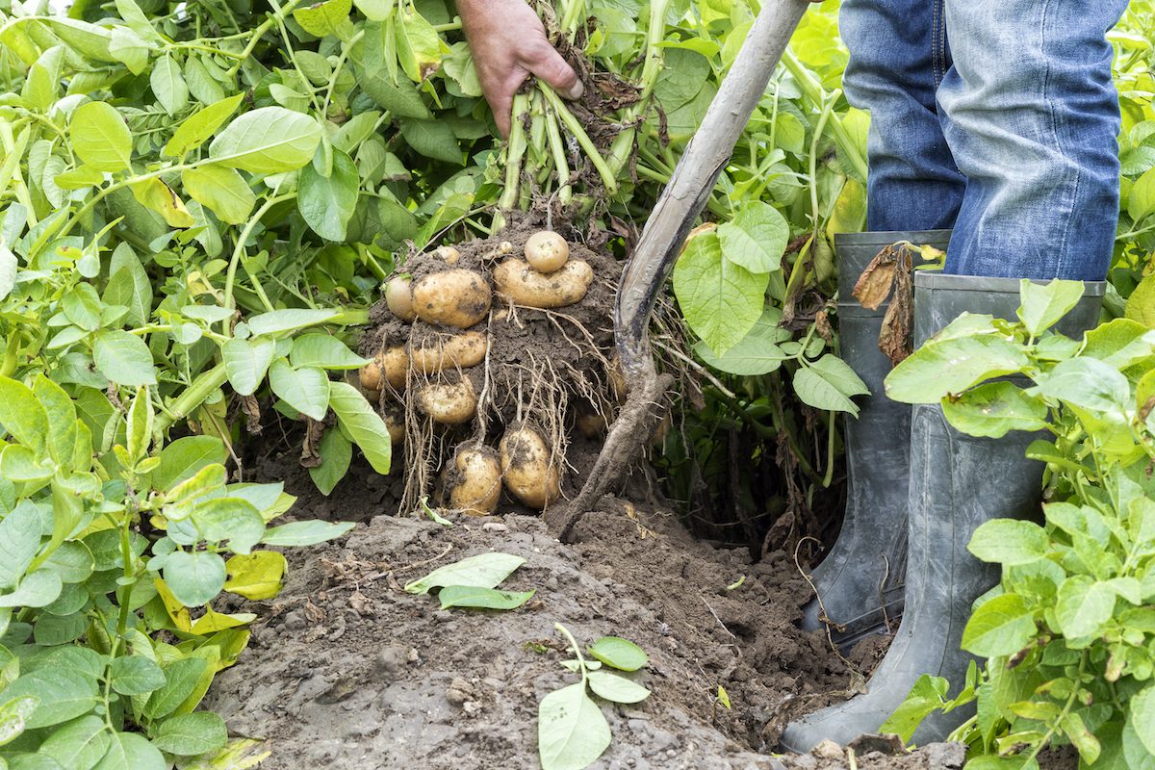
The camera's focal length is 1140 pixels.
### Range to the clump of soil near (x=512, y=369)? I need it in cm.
95.6 centimetres.

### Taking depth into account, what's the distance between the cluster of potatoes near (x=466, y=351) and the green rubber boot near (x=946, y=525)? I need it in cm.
Just about 40.4 centimetres.

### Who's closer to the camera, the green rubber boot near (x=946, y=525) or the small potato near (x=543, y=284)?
Pretty sure it's the green rubber boot.

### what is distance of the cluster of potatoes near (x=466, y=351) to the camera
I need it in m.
Maybe 0.949 metres.

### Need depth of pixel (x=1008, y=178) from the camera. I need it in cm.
Maybe 76.0 centimetres.

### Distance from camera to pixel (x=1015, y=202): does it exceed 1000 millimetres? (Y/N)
N.

